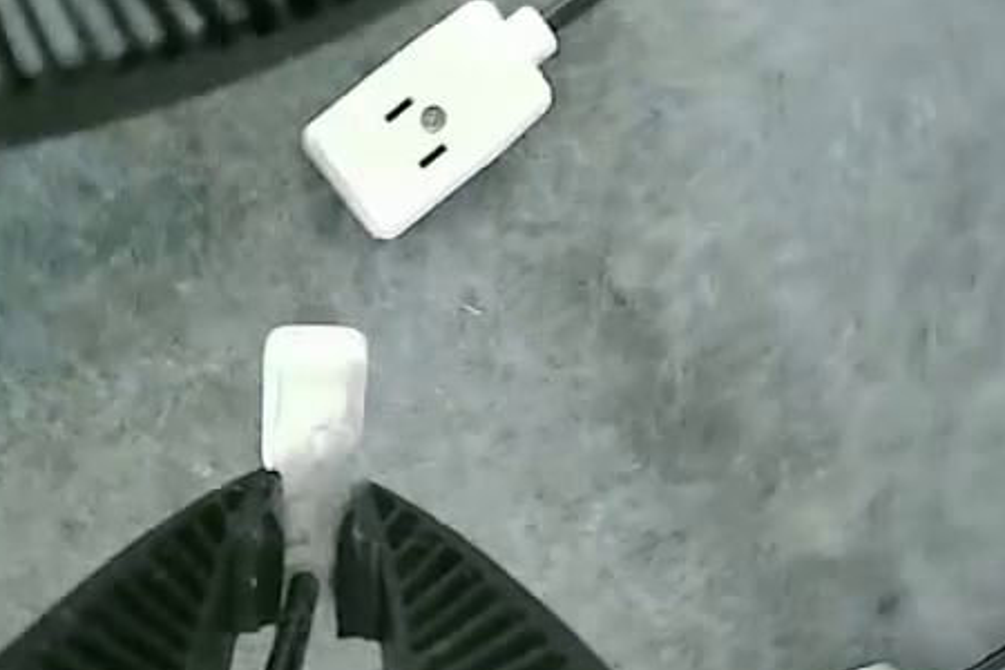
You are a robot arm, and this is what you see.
1. I'm curious how long the white plug near (461, 90) is.
Options: 8.3 cm | 12.2 cm | 5.7 cm
5.7 cm
2. Let's figure out how wide the white plug near (461, 90) is.
Options: 0.8 cm | 0.4 cm | 1.5 cm | 3.0 cm
3.0 cm
